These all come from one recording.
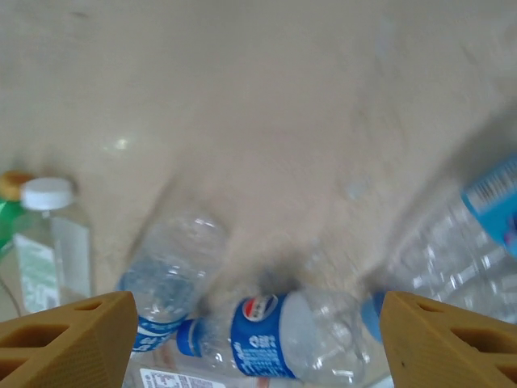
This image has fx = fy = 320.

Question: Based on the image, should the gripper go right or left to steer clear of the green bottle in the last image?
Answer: Right.

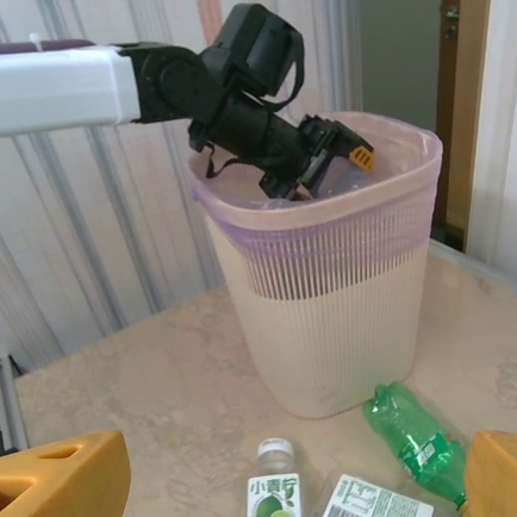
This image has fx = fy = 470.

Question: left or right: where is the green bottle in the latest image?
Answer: Right.

